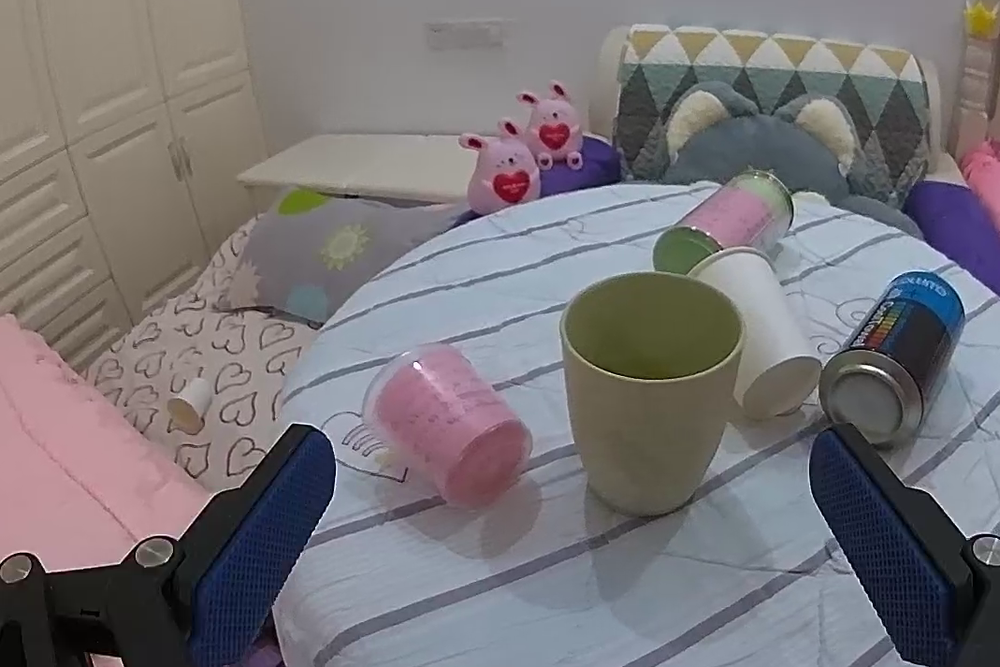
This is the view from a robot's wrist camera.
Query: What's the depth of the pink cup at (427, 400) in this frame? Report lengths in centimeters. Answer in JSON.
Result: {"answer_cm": 26.1}
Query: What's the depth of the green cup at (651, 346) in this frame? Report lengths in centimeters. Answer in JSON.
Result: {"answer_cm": 27.1}
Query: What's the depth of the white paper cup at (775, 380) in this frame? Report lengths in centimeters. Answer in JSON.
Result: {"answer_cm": 29.1}
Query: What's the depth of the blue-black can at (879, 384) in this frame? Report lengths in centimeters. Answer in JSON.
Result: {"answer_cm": 25.8}
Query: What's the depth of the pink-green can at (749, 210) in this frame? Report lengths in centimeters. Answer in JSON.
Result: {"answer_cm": 41.4}
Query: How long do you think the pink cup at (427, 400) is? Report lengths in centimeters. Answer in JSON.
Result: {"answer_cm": 8.6}
